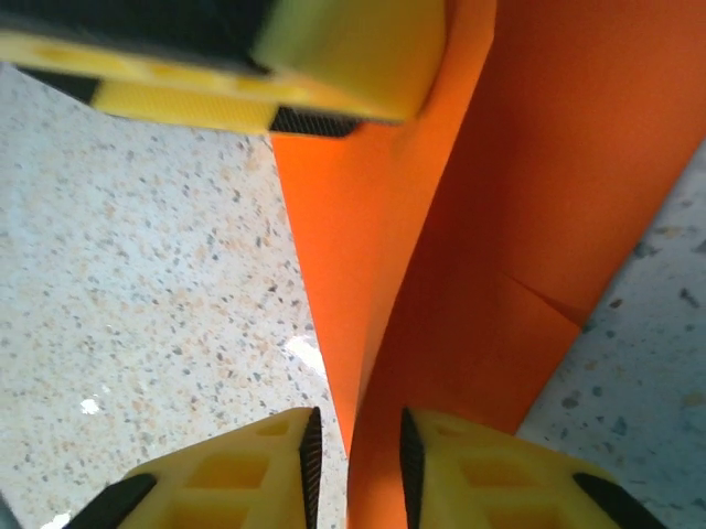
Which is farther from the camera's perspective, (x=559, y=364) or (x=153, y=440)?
(x=153, y=440)

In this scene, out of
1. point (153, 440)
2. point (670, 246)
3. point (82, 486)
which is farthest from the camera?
point (82, 486)

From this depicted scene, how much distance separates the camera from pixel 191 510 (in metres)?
0.059

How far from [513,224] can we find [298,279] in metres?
0.061

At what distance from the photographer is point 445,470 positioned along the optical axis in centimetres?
6.5

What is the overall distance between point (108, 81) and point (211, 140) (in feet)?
0.157

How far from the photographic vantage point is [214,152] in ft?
0.467

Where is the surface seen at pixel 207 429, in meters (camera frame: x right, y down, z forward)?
(-0.049, 0.054, 0.145)

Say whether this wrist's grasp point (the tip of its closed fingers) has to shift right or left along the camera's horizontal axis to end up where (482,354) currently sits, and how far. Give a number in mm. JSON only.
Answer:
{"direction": "right", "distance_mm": 28}

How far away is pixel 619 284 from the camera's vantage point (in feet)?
0.287

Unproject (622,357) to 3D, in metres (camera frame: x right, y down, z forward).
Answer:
(0.055, 0.018, 0.087)

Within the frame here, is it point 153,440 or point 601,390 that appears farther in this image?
point 153,440

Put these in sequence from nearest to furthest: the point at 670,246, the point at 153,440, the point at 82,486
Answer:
the point at 670,246 < the point at 153,440 < the point at 82,486

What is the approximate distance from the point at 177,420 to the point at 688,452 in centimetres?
14.6

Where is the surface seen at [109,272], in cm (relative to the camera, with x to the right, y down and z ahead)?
(-9.8, 0.1, 17.1)

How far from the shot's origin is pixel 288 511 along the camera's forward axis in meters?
0.061

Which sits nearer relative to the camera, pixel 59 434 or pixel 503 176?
pixel 503 176

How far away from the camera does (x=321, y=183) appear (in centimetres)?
12.1

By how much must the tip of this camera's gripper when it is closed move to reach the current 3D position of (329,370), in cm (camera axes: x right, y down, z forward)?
(-0.8, -0.6, 2.7)

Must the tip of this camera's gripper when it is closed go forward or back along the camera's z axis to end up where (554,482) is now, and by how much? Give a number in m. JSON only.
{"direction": "back", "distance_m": 0.032}

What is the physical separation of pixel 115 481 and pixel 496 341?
16.2 centimetres

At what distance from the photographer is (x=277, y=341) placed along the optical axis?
0.130 m

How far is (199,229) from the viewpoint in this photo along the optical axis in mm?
146

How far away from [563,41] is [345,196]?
61 millimetres

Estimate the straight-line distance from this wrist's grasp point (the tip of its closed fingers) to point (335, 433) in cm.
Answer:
3.0

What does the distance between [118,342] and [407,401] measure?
0.122 meters

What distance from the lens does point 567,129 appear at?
0.089m
